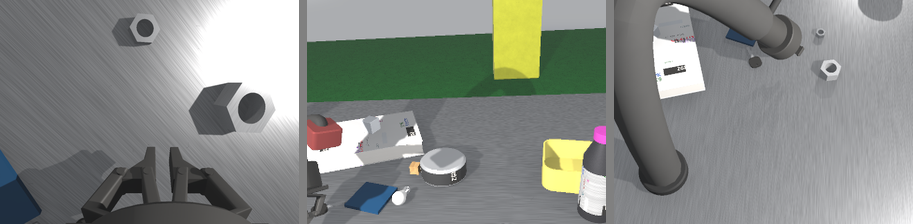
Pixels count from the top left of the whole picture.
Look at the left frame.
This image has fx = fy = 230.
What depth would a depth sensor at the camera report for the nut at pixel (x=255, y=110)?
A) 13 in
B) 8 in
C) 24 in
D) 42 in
B)
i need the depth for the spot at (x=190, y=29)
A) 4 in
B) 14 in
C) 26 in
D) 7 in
D)
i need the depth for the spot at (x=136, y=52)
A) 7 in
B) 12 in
A)
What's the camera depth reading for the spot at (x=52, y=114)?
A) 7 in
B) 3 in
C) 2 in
A)
